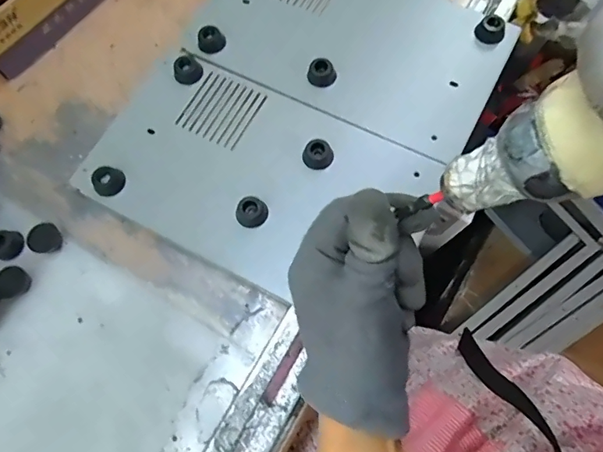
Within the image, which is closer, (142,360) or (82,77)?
(142,360)

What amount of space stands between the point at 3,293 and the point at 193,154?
0.179 m

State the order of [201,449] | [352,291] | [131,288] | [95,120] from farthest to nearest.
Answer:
[95,120] > [131,288] > [201,449] > [352,291]

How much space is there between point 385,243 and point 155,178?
221 mm

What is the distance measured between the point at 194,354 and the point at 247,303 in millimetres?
54

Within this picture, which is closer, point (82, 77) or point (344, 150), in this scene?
point (344, 150)

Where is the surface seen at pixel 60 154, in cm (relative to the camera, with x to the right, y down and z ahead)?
(-21.0, -6.2, 39.7)

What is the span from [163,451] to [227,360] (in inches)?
2.90

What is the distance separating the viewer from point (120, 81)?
41.8cm

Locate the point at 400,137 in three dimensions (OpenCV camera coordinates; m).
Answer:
(0.081, -0.073, 0.375)

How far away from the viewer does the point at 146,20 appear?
437mm

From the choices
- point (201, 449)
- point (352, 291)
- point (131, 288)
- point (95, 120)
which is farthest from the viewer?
point (95, 120)

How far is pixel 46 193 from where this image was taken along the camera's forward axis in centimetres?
38.5

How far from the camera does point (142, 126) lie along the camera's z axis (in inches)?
15.15

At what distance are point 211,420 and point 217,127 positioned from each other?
9.00 inches

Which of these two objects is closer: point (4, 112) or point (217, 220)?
point (217, 220)

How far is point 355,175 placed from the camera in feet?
1.217

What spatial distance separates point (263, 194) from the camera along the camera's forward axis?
0.368m

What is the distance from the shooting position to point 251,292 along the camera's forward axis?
0.353 meters

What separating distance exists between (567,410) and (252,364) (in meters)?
0.254

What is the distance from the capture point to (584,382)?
0.405 meters

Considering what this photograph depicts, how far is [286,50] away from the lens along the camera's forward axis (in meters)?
0.406

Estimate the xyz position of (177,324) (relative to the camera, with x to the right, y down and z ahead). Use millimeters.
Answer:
(-95, 75, 349)
